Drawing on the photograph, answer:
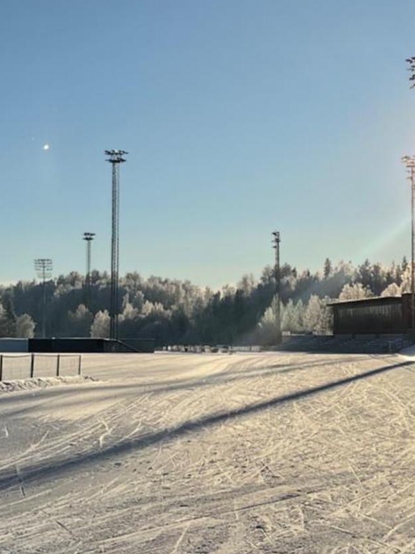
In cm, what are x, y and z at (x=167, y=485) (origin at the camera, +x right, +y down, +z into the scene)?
(-48, 250, 984)

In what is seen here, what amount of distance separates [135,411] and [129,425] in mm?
2628

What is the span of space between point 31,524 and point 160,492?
1906 millimetres

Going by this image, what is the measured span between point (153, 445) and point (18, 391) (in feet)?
42.2

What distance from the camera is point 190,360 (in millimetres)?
52204

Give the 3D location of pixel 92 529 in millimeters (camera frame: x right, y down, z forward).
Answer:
(-1068, 2355, 7644)

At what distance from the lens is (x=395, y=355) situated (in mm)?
59732

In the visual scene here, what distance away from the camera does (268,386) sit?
85.5ft

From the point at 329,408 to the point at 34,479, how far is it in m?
10.3

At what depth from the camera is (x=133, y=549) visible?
6.92 metres

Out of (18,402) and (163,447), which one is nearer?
(163,447)

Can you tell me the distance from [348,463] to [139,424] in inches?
221

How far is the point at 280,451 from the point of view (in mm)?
12631

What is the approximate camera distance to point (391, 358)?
160ft

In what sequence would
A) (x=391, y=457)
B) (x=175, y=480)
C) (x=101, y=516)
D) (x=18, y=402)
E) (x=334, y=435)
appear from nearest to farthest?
(x=101, y=516) < (x=175, y=480) < (x=391, y=457) < (x=334, y=435) < (x=18, y=402)

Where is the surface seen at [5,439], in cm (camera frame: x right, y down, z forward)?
(-345, 278, 1393)

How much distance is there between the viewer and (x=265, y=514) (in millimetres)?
8251

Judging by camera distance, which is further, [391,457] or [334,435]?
[334,435]

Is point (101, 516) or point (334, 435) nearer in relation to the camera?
point (101, 516)

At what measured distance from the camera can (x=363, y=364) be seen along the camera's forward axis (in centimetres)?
4052

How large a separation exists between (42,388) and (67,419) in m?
9.69

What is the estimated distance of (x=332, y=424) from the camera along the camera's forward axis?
53.0 feet

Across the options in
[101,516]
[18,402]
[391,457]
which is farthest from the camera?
[18,402]
